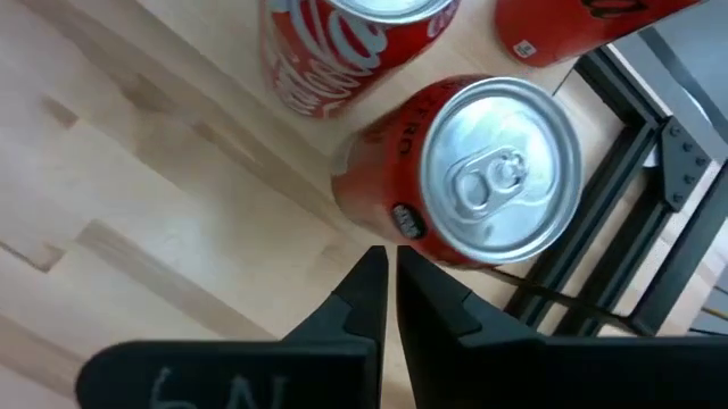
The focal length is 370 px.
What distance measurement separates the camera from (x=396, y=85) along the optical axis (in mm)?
232

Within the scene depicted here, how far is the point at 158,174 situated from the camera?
9.30 inches

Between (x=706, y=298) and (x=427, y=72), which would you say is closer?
(x=427, y=72)

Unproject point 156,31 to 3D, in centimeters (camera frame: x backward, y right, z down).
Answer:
(-23.2, -13.0, -10.8)

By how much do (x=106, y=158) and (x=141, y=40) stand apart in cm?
7.7

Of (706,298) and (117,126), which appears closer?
(117,126)

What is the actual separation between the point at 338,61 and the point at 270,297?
18.7 centimetres

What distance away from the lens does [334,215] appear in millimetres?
265

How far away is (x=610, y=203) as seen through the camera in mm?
305

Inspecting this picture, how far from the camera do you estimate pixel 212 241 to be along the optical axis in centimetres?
24.6

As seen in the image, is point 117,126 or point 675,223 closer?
point 117,126

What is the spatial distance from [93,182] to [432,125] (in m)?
0.22

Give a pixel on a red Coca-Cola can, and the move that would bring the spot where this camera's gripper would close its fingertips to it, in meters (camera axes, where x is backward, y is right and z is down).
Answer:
[340,46], offset (0.000, -0.017, -0.064)

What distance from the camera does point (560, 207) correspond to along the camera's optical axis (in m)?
0.12

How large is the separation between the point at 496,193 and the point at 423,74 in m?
0.15

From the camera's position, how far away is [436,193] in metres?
0.10

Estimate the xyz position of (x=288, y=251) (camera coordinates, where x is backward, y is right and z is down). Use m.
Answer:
(-0.258, -0.051, 0.035)

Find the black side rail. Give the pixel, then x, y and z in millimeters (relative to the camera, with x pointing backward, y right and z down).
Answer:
(615,194), at (-305, 211, -6)

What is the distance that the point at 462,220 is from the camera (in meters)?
0.11
